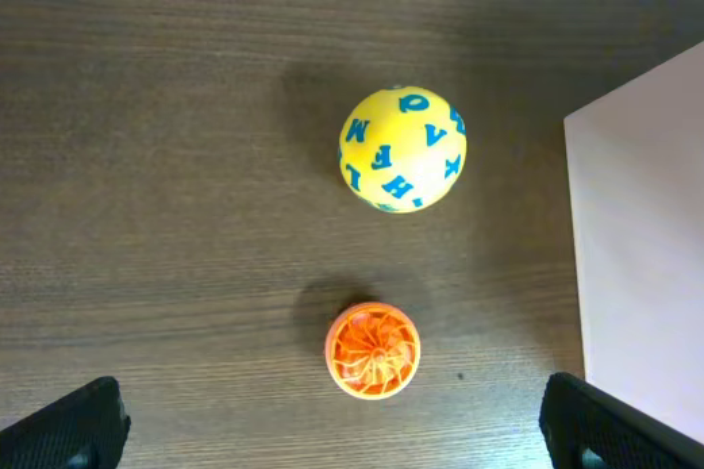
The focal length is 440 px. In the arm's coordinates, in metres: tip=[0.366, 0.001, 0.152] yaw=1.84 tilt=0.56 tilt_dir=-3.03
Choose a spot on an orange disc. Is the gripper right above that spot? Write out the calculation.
Orange disc: at (373, 339)
Going straight down, the gripper lands at: (306, 327)
Error right in the image ≈ 0.035 m
Error up in the image ≈ -0.004 m
Image right, in the arm's axes = (cos(yaw), sin(yaw)) = (cos(1.84), sin(1.84)) = (-0.266, 0.964)
Image up, in the arm's axes = (-sin(yaw), cos(yaw)) = (-0.964, -0.266)
Move = error right × image right + error up × image up = 0.035 × (-0.266, 0.964) + (-0.004) × (-0.964, -0.266) = (-0.005, 0.035) m
Target = tip + move = (0.366, 0.001) + (-0.005, 0.035) = (0.361, 0.036) m
Length of the move = √((-0.005)² + 0.035²) = 0.035 m
Lined up (within 0.02 m)? 0.035 ≥ 0.02, so no
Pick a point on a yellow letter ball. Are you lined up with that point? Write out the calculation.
Yellow letter ball: at (404, 130)
Going straight down, the gripper lands at: (306, 327)
Error right in the image ≈ 0.041 m
Error up in the image ≈ 0.097 m
Image right, in the arm's axes = (cos(yaw), sin(yaw)) = (cos(1.84), sin(1.84)) = (-0.266, 0.964)
Image up, in the arm's axes = (-sin(yaw), cos(yaw)) = (-0.964, -0.266)
Move = error right × image right + error up × image up = 0.041 × (-0.266, 0.964) + 0.097 × (-0.964, -0.266) = (-0.104, 0.014) m
Target = tip + move = (0.366, 0.001) + (-0.104, 0.014) = (0.262, 0.015) m
Length of the move = √((-0.104)² + 0.014²) = 0.105 m
Lined up (within 0.02 m)? 0.105 ≥ 0.02, so no
